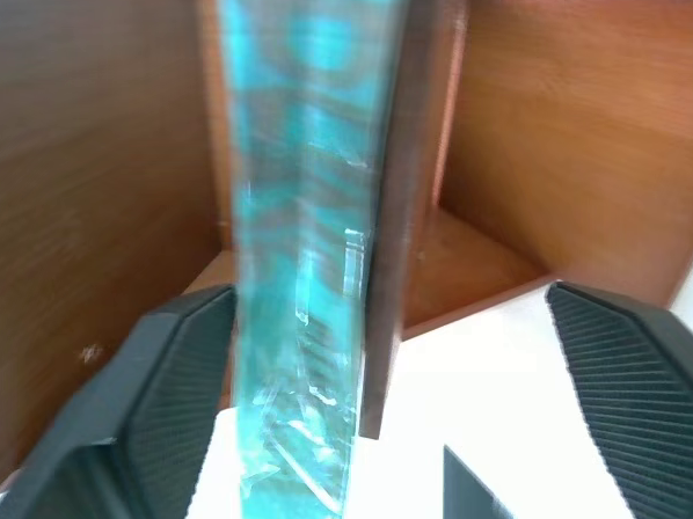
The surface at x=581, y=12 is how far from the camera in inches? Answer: 10 inches
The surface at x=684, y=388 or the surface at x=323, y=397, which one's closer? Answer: the surface at x=684, y=388
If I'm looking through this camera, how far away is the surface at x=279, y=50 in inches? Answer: 3 inches
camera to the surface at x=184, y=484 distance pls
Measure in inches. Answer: 3 inches
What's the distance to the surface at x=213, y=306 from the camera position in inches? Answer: 4 inches
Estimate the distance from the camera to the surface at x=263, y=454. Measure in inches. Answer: 5 inches
